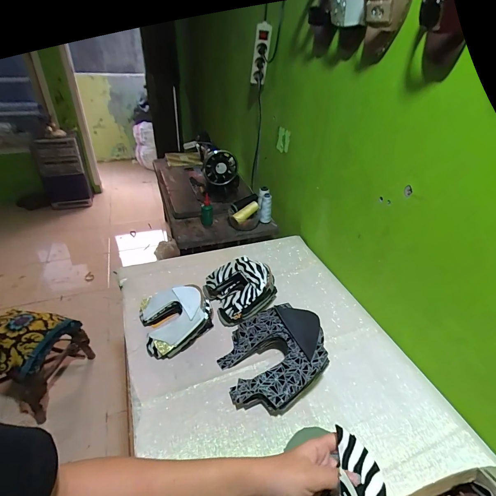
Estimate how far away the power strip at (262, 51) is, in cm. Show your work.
Edge pixels: (265, 20), (257, 84)
Actual size ≈ 22.1 cm
Size in the image = sqrt((265 - 257)^2 + (84 - 20)^2) = 64 px
Focal length ≈ 290 px
Distance from the camera = focal length * actual size / size in the image = 290 * 22.1 / 64 = 100.1 cm
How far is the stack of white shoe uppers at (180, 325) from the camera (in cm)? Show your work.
Edge pixels: (173, 287), (173, 356)
Actual size ≈ 16.6 cm
Size in the image = 356 - 287 = 69 px
Distance from the camera = focal length * actual size / size in the image = 290 * 16.6 / 69 = 69.8 cm
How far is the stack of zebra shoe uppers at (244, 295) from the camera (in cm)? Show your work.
Edge pixels: (209, 300), (268, 266)
Actual size ≈ 18.1 cm
Size in the image = sqrt((268 - 209)^2 + (300 - 266)^2) = 68 px
Distance from the camera = focal length * actual size / size in the image = 290 * 18.1 / 68 = 77.2 cm
